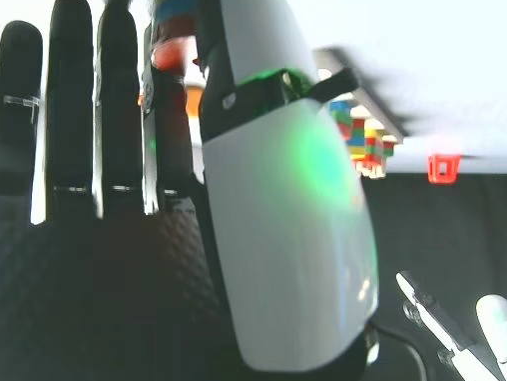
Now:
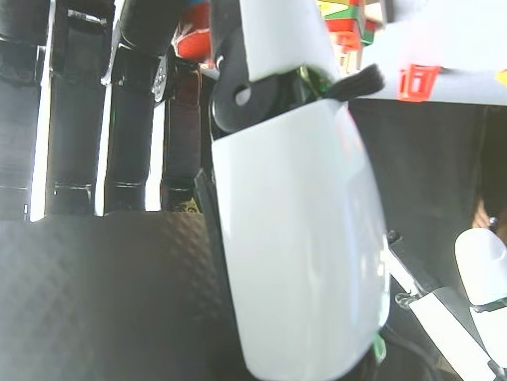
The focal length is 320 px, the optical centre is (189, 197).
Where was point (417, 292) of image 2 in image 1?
[457, 350]
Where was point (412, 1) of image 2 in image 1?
[417, 128]
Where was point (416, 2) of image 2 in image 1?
[421, 128]
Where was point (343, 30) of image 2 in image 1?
[366, 159]
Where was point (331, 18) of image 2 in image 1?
[357, 153]
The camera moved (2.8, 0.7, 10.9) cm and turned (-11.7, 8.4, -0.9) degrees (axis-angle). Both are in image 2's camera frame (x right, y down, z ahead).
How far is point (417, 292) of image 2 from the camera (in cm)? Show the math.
Same point in image 1: (457, 350)
Lens distortion: too large to triangulate
Depth: about 27.0 cm
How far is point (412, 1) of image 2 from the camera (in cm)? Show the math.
Same point in image 1: (417, 128)
Lens distortion: too large to triangulate
Depth: about 21.4 cm
